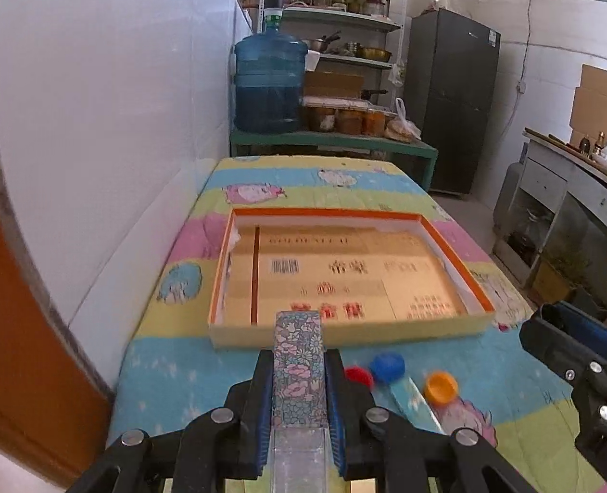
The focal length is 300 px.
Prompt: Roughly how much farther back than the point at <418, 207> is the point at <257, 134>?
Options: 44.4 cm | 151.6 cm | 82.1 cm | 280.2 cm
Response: 44.4 cm

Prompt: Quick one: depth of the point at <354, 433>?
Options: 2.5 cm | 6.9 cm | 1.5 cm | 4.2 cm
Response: 6.9 cm

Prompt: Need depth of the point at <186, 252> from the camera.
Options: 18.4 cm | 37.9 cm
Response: 37.9 cm

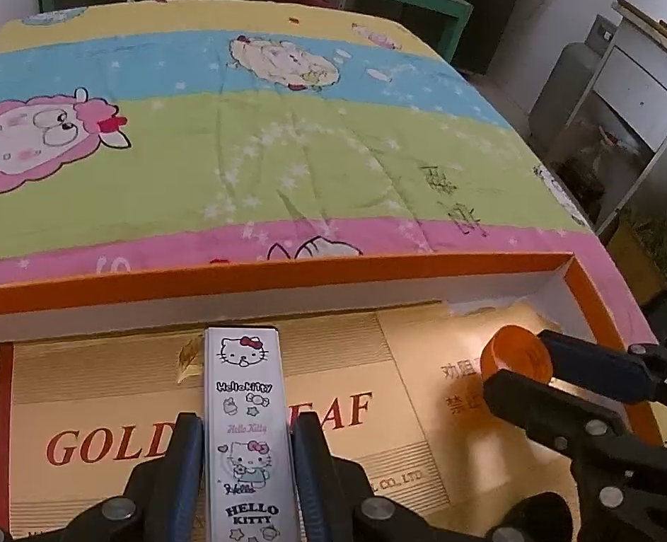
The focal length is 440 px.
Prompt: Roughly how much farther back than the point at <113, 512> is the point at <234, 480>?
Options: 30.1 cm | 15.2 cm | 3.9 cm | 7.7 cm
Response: 3.9 cm

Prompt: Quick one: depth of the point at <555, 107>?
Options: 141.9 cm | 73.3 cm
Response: 141.9 cm

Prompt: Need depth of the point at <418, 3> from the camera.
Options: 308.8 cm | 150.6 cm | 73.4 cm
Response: 73.4 cm

